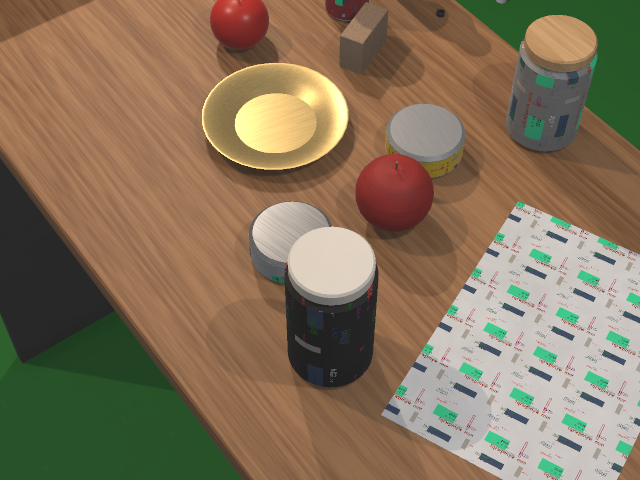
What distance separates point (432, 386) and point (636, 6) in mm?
1980

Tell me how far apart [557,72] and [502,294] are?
23.2 centimetres

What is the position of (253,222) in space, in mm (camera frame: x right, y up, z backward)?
(-67, 18, -1107)

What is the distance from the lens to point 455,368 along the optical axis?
104.3 centimetres

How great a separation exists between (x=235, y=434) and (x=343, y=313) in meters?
0.17

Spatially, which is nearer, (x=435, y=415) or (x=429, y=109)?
(x=435, y=415)

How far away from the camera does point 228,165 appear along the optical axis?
3.928 feet

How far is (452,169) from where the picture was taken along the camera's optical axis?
1186 mm

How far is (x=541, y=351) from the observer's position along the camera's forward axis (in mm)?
1054

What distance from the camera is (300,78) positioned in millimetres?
1259

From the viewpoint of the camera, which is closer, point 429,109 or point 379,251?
point 379,251

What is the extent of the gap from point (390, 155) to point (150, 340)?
0.30 m

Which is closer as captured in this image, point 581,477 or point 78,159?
point 581,477

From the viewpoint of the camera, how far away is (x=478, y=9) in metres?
2.74

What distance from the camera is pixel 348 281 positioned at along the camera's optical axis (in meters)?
0.92

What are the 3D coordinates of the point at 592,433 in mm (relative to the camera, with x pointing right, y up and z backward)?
(248, -176, -1002)

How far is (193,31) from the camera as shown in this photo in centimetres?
132.6
